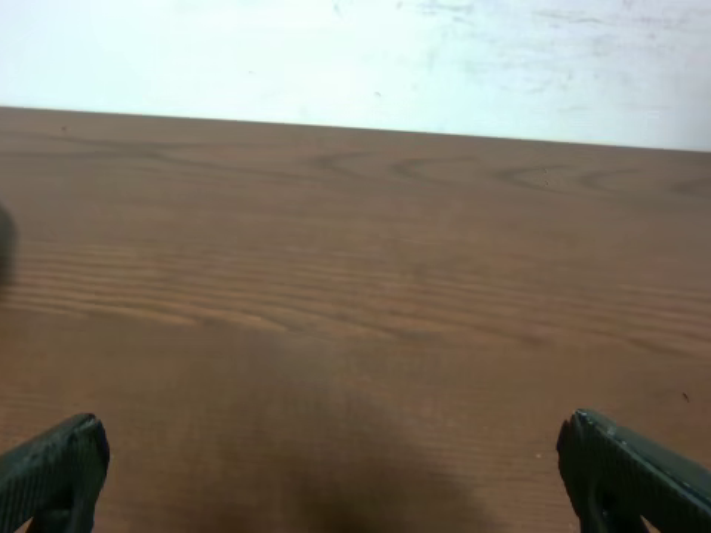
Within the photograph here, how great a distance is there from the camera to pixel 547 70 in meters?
0.561

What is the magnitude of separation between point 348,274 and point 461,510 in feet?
0.618

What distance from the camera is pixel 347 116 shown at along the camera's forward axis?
1.943ft

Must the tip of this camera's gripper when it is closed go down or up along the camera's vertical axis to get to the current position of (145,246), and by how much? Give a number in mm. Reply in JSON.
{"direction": "up", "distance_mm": 50}

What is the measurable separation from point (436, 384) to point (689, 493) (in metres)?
0.242

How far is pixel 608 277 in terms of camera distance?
401 millimetres

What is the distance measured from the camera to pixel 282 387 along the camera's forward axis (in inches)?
11.48

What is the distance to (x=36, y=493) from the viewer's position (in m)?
0.071

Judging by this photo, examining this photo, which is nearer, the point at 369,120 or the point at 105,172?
the point at 105,172

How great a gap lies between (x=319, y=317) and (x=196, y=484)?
5.36 inches

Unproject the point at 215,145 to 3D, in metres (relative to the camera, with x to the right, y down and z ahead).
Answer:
(-0.158, -0.136, 0.537)

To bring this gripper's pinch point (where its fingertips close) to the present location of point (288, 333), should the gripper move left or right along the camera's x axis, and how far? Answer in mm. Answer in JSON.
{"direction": "left", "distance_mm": 41}

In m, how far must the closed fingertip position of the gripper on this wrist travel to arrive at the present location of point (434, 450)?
0.191

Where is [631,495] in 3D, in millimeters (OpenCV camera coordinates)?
(43, 36, 76)

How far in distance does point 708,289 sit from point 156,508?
43.2cm

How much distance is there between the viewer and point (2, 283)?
341 mm

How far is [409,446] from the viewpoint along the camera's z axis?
26.8 centimetres

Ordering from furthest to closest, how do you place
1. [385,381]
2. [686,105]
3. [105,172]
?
[686,105] > [105,172] > [385,381]

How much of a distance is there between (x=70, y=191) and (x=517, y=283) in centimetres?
41.2

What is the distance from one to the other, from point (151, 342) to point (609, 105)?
573mm

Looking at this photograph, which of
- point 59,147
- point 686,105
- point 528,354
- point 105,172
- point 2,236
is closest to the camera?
point 528,354

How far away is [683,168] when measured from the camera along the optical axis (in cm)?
57.9

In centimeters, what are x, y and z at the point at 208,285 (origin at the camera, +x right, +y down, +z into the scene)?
(-11.1, 1.4, 35.7)

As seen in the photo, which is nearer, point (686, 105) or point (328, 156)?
point (328, 156)

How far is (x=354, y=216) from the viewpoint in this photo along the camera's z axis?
445 mm

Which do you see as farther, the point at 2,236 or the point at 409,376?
the point at 2,236

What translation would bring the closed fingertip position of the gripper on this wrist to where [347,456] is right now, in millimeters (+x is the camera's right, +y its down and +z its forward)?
(0, 69, 165)
